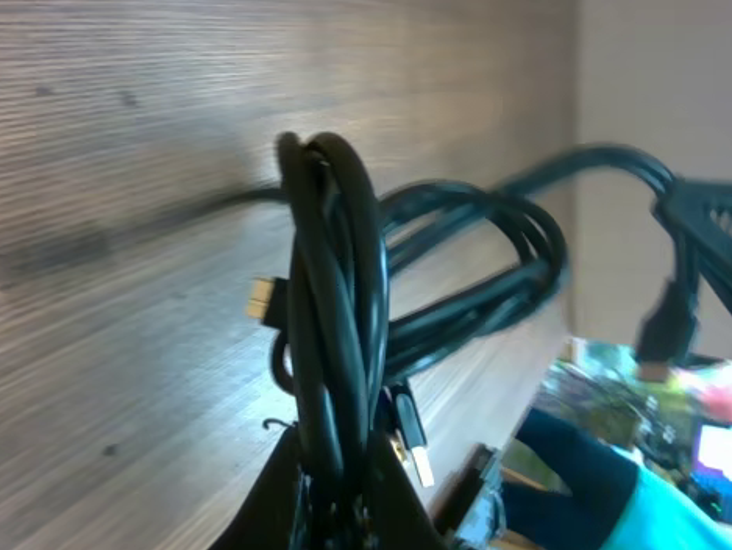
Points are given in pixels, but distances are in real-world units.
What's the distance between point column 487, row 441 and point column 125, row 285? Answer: 49.2 cm
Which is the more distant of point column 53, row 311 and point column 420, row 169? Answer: point column 420, row 169
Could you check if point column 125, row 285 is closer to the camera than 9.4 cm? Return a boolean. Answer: false
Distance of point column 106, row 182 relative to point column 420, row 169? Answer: 25.2 cm
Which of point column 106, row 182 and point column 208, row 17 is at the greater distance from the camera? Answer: point column 208, row 17
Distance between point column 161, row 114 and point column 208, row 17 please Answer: 5.3 cm
